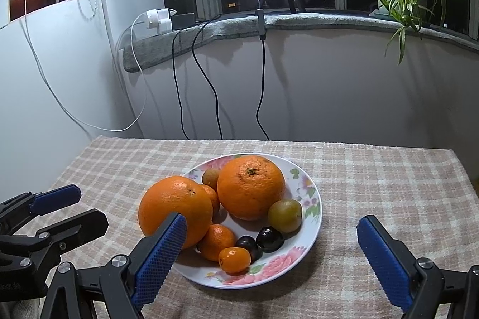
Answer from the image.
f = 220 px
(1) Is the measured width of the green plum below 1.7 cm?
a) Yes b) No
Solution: b
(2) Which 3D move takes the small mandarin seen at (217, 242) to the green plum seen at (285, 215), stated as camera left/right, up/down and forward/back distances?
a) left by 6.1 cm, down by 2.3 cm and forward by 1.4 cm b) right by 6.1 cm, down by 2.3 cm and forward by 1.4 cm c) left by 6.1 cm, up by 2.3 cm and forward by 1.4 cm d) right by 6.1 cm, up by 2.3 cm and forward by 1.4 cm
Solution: d
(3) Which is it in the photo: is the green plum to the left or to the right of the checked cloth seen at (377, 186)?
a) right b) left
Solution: b
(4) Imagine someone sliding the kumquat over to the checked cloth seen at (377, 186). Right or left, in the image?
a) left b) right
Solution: b
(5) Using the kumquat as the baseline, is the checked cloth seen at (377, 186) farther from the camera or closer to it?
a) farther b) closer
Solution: a
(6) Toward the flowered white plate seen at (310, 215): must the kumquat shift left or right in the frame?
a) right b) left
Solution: a
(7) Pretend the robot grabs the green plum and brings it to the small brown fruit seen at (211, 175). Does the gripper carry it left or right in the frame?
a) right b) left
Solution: b
